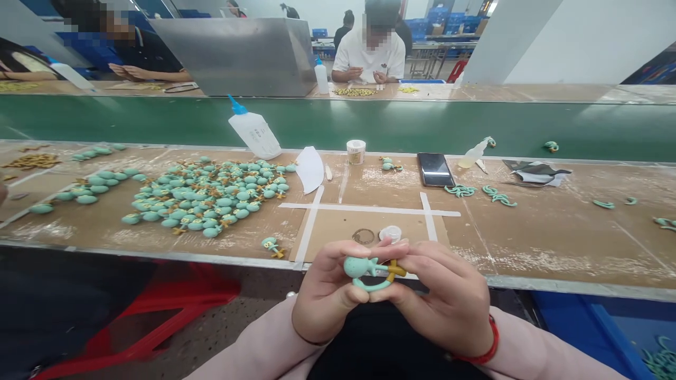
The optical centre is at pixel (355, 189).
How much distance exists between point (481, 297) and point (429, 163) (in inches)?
16.64

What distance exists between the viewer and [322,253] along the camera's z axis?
148mm

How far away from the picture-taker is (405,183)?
0.432 metres

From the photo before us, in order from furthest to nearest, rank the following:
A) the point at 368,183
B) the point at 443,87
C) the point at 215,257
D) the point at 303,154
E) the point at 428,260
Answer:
the point at 443,87 → the point at 303,154 → the point at 368,183 → the point at 215,257 → the point at 428,260

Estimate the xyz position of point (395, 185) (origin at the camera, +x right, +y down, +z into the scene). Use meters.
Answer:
(0.101, -0.015, 0.427)

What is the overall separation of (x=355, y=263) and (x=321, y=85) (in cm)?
117.4

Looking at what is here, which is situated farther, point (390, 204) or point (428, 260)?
point (390, 204)

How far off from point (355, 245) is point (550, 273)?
38.3 cm

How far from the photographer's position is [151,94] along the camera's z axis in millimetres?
1010

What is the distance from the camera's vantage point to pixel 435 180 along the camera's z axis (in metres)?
0.426

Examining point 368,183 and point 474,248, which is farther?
point 368,183

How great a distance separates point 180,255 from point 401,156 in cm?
58.6

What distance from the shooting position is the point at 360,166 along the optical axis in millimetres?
481

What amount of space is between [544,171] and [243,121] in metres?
0.773

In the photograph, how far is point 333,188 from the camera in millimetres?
421

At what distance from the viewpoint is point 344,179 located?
1.459 feet

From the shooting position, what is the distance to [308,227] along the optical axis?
1.126 ft

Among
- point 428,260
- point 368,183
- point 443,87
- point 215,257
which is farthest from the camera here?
point 443,87

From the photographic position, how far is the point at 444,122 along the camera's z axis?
76.79 inches

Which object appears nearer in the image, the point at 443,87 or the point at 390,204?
the point at 390,204

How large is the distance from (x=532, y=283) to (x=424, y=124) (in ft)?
6.709

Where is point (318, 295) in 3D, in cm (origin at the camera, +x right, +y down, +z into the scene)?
(-3.3, 12.5, 14.8)

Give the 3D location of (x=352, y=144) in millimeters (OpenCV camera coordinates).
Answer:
(-7, -154, 435)
